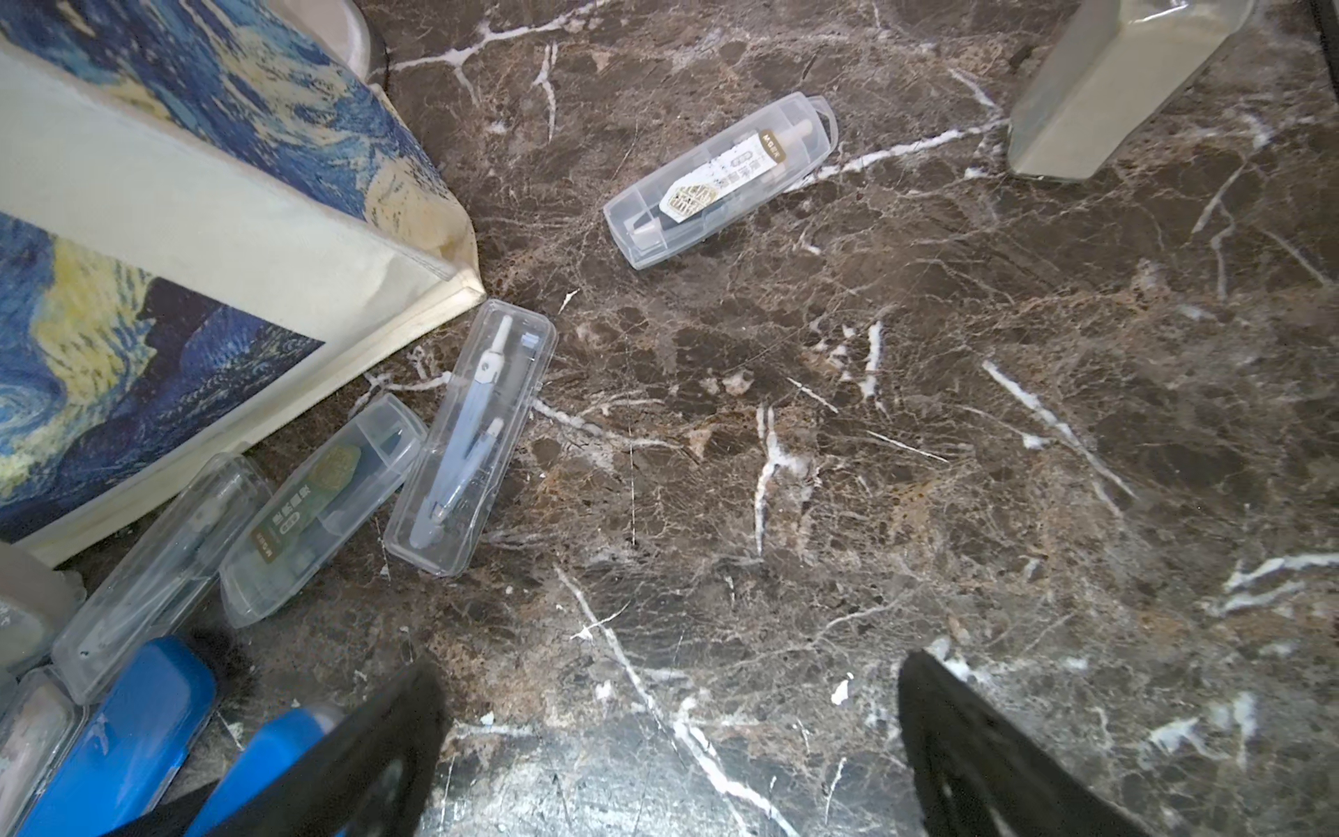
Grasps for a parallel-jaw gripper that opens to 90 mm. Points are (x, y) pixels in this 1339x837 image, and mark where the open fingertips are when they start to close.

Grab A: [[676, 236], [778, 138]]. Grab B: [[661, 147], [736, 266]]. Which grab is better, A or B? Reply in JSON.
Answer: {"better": "B", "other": "too_narrow"}

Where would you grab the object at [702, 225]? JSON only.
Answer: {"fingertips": [[688, 147], [741, 243]]}

